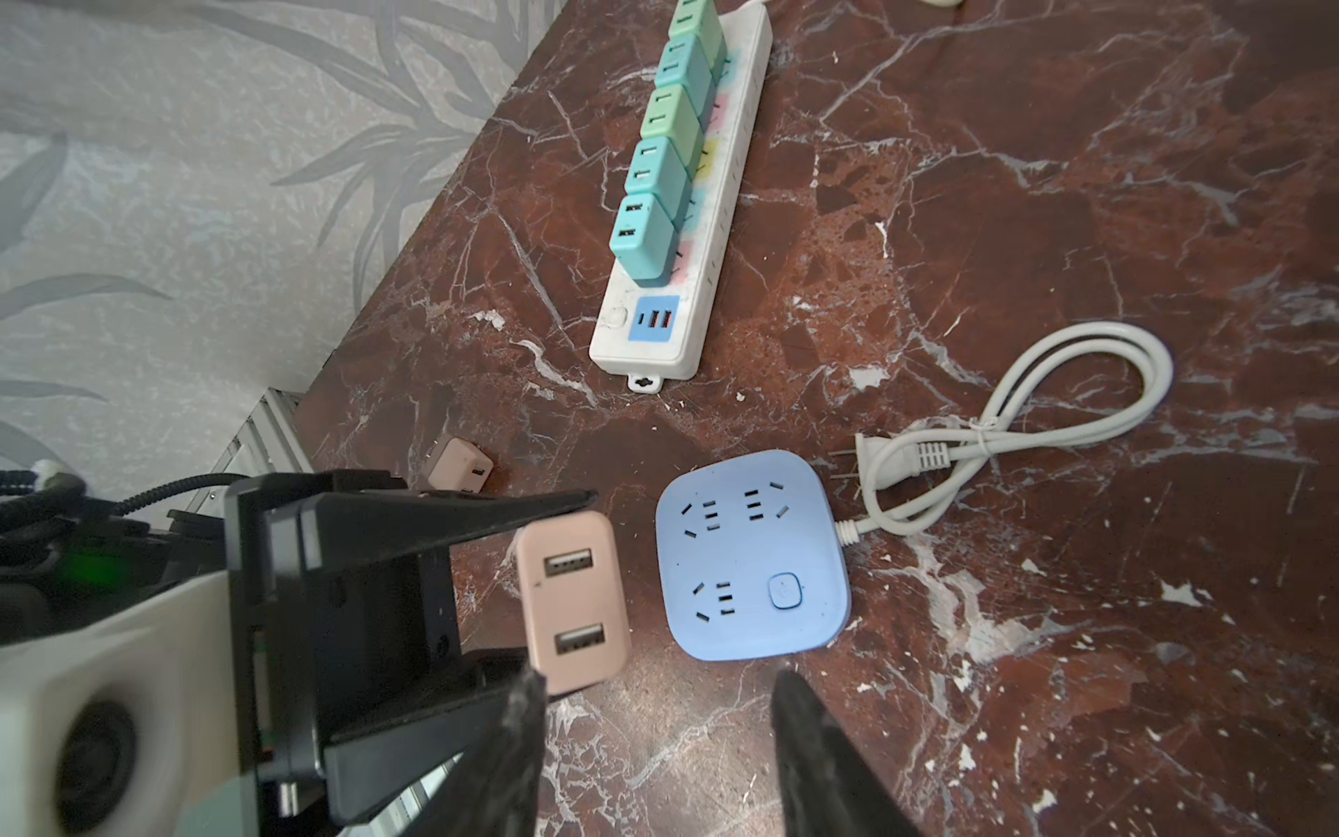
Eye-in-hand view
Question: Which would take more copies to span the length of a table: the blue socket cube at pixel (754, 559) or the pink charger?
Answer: the pink charger

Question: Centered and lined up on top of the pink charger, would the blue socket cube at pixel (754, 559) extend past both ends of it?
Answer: yes

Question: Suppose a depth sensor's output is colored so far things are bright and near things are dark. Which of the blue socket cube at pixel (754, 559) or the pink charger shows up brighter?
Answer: the blue socket cube

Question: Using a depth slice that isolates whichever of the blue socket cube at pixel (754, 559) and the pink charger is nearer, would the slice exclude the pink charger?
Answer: no

